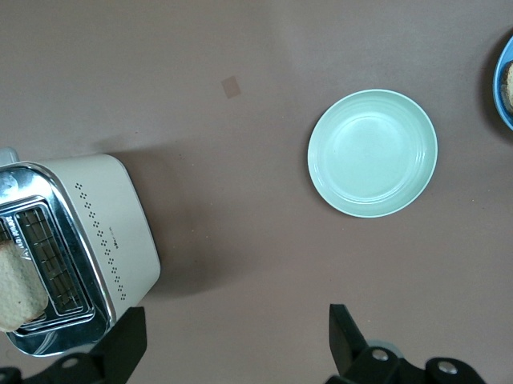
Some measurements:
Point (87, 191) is fourteen centimetres above the table.
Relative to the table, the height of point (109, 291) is seventeen centimetres.
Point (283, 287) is zero centimetres above the table.
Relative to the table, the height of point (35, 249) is eighteen centimetres.
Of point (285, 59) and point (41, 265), point (41, 265) is higher.
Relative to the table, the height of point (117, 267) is fourteen centimetres.
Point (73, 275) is eighteen centimetres above the table.
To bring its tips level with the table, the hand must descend thirty-seven centimetres.
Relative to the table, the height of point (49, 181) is eighteen centimetres.
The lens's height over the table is fifty-two centimetres.
